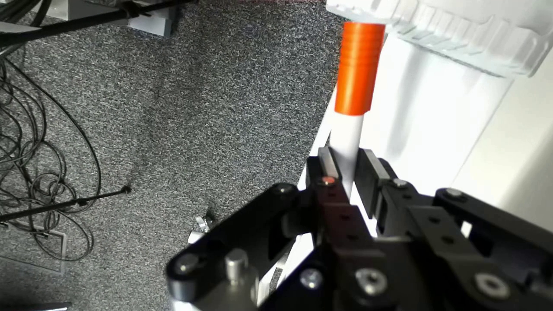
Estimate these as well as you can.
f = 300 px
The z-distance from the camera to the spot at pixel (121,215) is 1103 mm.
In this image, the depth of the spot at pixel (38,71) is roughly 927 mm.
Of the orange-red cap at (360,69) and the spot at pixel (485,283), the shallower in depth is the spot at pixel (485,283).
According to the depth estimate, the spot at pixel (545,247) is 92 mm from the camera.
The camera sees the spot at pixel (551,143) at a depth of 475 mm.
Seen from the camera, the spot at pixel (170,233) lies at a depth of 1123 mm.
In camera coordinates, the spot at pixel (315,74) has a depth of 893 mm.
